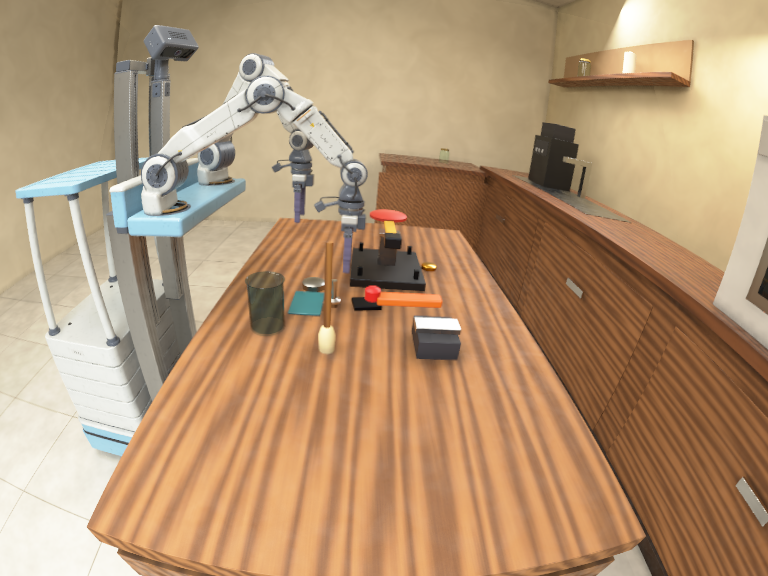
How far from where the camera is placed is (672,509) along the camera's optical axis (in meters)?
0.936

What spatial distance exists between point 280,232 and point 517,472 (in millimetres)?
1348

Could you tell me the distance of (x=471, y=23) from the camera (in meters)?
3.331

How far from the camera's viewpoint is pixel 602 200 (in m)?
2.823

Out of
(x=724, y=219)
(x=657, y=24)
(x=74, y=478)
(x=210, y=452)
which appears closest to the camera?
(x=210, y=452)

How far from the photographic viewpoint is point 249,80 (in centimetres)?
99.1

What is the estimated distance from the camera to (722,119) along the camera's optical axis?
1.429m

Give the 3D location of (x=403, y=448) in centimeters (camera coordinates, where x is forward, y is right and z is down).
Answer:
(62.0, 3.4, 28.3)

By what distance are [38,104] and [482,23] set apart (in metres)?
4.707

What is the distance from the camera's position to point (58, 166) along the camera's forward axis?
275.8cm

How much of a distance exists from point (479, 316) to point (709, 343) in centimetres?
86.0

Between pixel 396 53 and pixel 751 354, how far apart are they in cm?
398.5

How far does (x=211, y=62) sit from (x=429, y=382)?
14.044 feet

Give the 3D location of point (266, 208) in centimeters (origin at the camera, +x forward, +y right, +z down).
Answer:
(419.9, -137.9, -93.3)

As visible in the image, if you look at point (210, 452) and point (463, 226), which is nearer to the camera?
point (210, 452)

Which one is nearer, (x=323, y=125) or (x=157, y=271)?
(x=323, y=125)

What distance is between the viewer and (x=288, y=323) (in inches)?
37.40

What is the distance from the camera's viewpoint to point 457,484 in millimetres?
554

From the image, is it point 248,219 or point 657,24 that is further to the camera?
point 248,219

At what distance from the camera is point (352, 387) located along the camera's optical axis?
75.7 cm

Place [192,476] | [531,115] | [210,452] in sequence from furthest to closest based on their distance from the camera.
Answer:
[531,115]
[210,452]
[192,476]

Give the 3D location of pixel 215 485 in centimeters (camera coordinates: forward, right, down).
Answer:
(49.7, -26.7, 31.2)

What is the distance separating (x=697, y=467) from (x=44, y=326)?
12.078 ft
